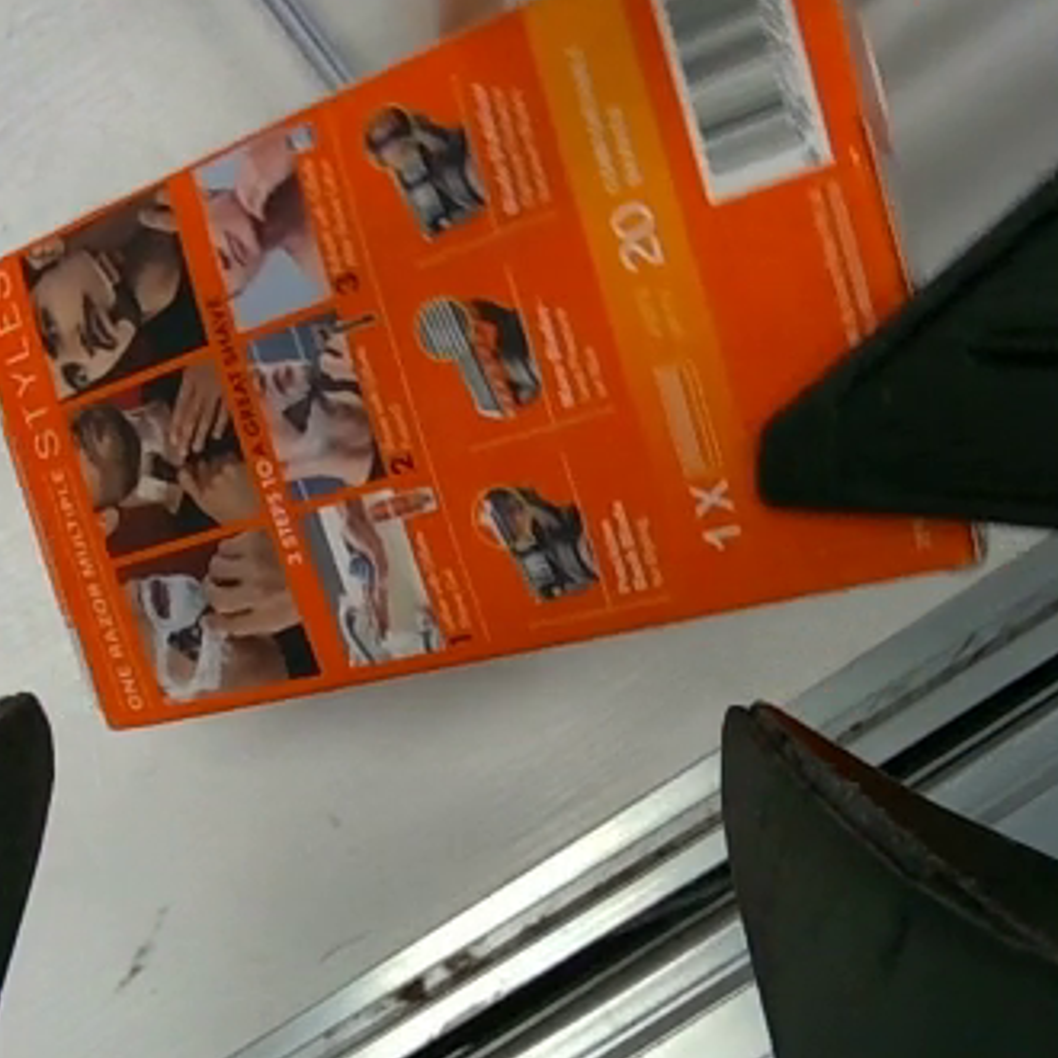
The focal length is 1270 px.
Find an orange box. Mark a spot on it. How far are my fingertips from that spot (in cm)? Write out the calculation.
Where the fingertips would meet: pixel (389, 724), depth ≈ 14.9 cm
Orange box: pixel (399, 389), depth ≈ 21.4 cm
Forward = object depth - fingertip depth = 21.4 - 14.9 = 6.5 cm
Right of the fingertips ≈ -0.1 cm
Down from the fingertips ≈ -4.9 cm
Straight-line distance = √(forward² + right² + down²) = √(6.5² + (-0.1)² + (-4.9)²) = 8.1 cm
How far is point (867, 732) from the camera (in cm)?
37.9
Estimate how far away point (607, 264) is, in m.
0.193
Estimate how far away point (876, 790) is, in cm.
11.2
